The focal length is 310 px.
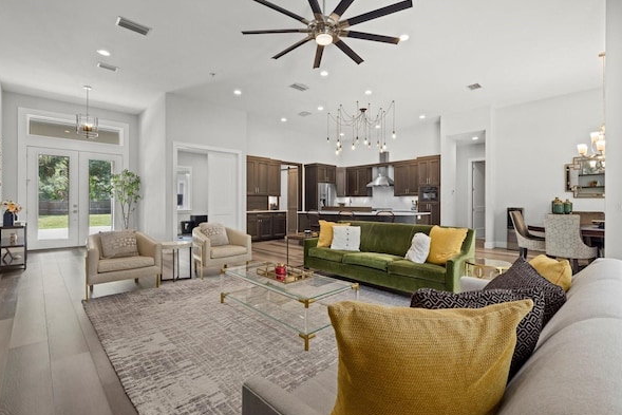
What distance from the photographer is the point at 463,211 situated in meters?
8.78

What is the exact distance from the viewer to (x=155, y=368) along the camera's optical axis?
7.15ft

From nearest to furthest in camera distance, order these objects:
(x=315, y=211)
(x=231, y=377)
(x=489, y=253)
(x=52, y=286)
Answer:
(x=231, y=377) → (x=52, y=286) → (x=489, y=253) → (x=315, y=211)

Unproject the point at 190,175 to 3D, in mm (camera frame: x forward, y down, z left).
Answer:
(9817, -999, 3776)

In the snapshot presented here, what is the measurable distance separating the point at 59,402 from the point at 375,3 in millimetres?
4456

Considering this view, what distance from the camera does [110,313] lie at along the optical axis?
318cm

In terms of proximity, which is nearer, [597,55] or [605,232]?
[605,232]

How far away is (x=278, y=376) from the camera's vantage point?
2051 millimetres

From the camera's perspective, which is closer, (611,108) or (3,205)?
(611,108)

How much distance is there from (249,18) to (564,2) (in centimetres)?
366

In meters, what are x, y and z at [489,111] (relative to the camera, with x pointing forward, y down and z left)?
(7.03, -2.22, -4.12)

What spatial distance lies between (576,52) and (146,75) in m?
6.99

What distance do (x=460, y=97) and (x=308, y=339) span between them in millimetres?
6255

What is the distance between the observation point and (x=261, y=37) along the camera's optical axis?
4247 mm

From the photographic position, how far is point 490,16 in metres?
3.68

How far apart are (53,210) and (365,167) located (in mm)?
8240

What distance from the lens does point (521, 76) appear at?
5.42 metres

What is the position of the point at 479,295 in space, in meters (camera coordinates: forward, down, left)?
(1.02, 0.29, -0.56)

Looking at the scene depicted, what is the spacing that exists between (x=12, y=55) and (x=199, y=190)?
554 cm

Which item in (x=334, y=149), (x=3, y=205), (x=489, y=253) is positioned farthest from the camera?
(x=334, y=149)

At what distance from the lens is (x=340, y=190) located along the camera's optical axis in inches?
413

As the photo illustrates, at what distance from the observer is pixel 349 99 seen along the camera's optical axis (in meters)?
6.77

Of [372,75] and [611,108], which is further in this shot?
[372,75]
